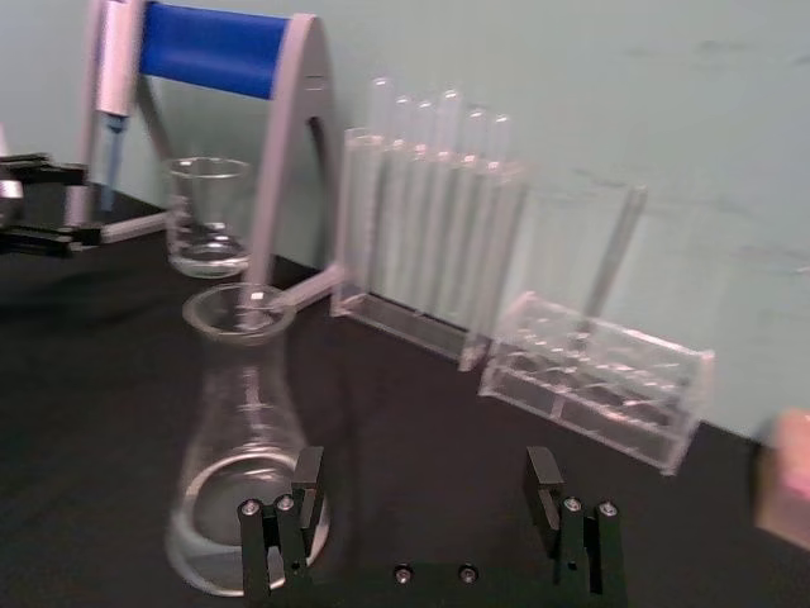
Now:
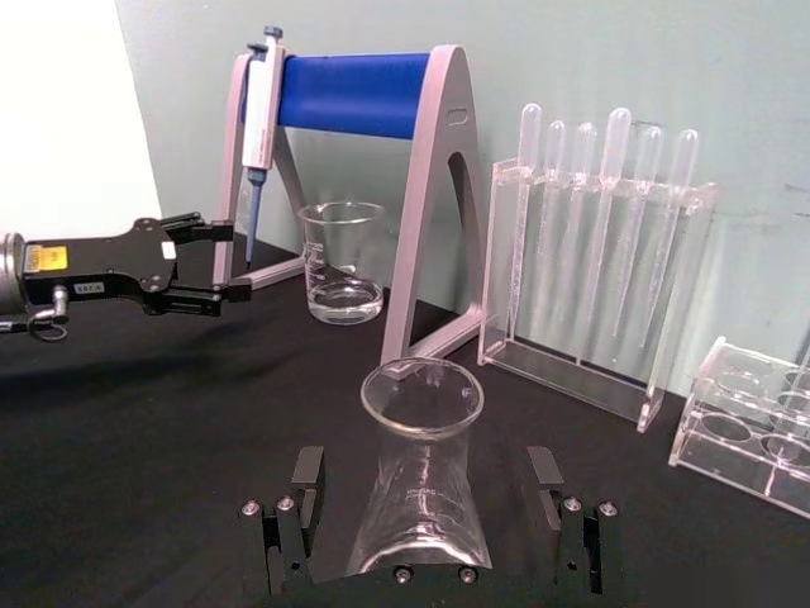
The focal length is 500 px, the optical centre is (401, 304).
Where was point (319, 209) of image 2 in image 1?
[185, 163]
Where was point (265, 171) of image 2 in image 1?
[123, 118]
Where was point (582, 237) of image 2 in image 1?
[427, 203]
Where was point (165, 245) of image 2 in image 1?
[9, 183]
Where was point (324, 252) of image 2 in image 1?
[191, 207]
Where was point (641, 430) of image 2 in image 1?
[464, 369]
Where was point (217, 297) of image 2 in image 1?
[63, 238]
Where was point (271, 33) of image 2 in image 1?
out of view
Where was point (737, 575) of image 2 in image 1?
[515, 471]
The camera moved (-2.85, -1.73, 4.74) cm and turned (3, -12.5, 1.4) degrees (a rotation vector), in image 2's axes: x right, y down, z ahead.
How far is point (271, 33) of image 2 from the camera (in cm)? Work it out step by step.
Match in image 1: out of view, so can't triangulate
Estimated depth ≈ 47.8 cm
